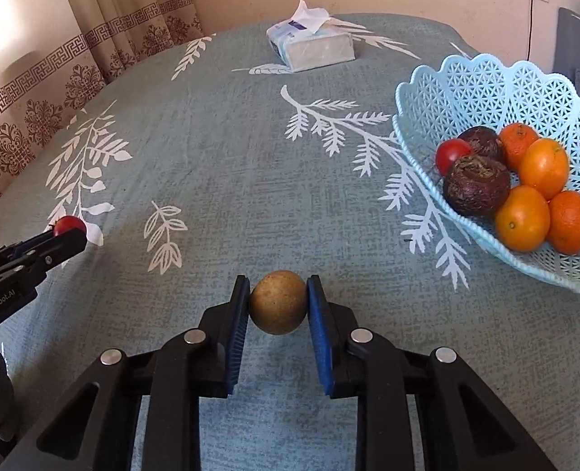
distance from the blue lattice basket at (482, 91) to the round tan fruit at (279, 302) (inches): 9.5
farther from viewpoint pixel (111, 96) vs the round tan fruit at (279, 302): pixel (111, 96)
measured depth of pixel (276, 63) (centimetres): 34.6
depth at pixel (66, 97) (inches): 17.9
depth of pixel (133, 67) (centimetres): 49.9
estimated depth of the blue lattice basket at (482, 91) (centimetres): 17.7
